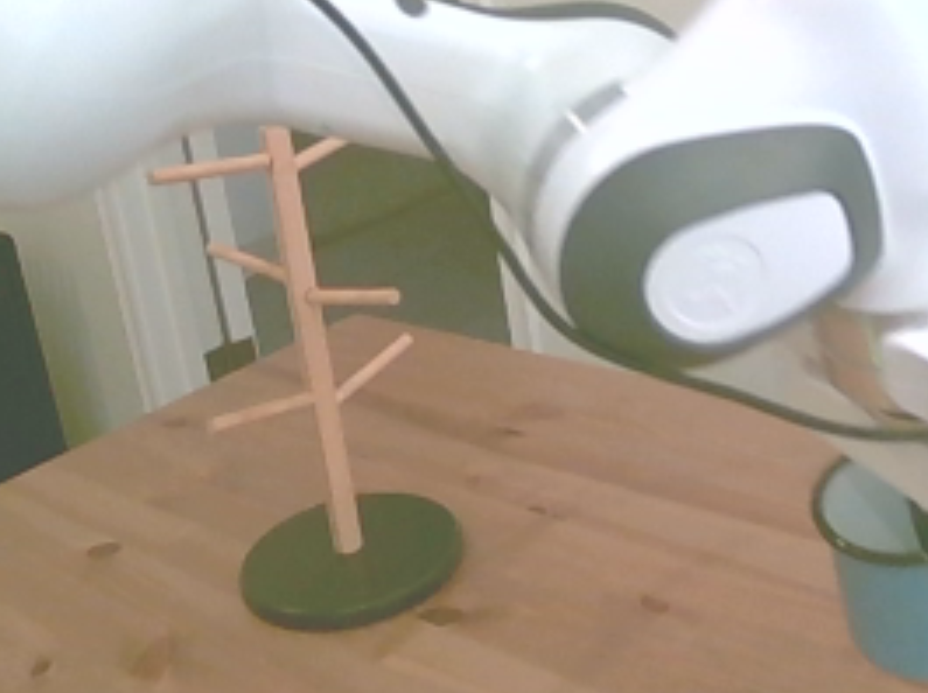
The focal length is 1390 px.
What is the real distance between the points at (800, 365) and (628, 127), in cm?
20.8
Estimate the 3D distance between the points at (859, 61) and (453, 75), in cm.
16.1
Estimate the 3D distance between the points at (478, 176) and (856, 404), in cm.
18.5
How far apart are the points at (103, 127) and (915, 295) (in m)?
0.273
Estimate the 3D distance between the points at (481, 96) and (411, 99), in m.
0.027
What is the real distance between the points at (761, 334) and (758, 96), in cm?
7.7
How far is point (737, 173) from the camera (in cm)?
43.1
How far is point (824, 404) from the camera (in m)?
0.603
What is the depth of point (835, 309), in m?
0.501
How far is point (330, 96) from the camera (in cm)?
51.1
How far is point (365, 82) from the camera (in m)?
0.514
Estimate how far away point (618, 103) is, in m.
0.458
